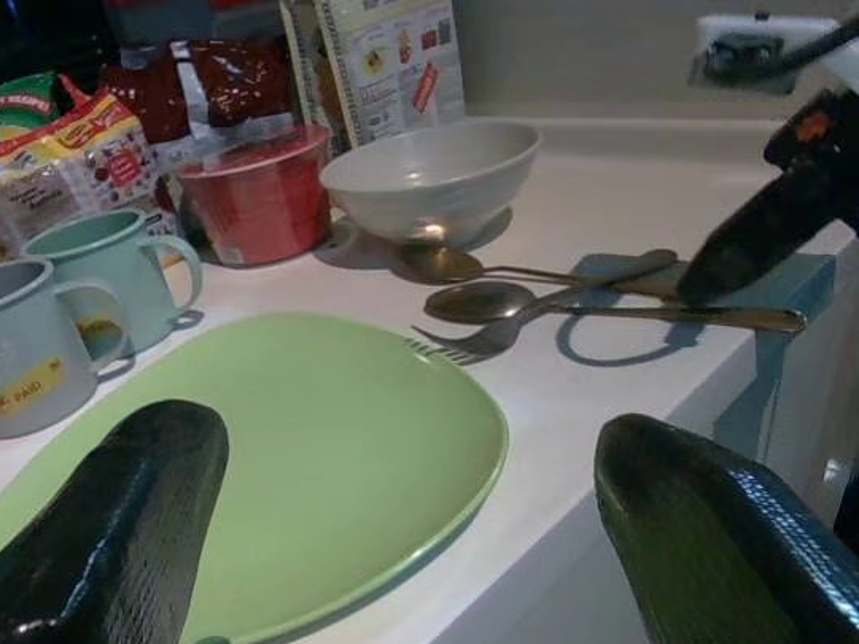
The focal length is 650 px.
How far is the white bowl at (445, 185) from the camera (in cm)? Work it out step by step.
Actual span ≈ 12.7 cm
Endpoints: (342, 208), (530, 168)
Span in pixels = √((530 - 342)² + (208 - 168)²) = 192 px
Depth = focal length × actual span / span in pixels = 650 × 12.7 / 192 = 43.0 cm
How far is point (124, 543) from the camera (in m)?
0.066
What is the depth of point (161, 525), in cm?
7.6
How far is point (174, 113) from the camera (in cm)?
53.7
